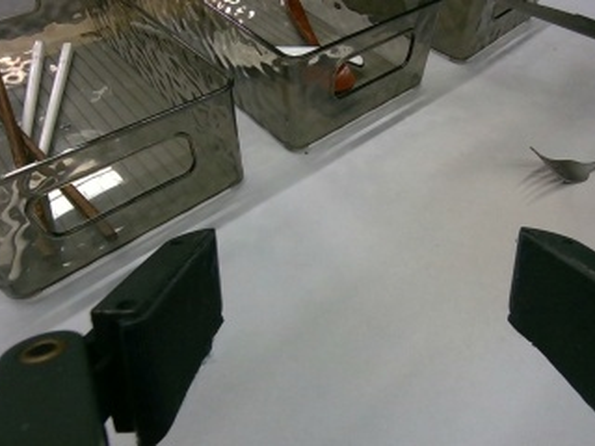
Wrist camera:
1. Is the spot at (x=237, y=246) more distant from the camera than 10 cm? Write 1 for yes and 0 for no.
1
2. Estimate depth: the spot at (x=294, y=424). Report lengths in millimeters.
190 mm
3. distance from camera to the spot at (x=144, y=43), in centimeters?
30.9 cm
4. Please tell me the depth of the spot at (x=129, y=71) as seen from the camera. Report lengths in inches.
14.2 in
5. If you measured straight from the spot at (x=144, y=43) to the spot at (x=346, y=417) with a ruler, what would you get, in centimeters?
29.0 cm
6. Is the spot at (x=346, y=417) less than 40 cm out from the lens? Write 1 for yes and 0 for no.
1
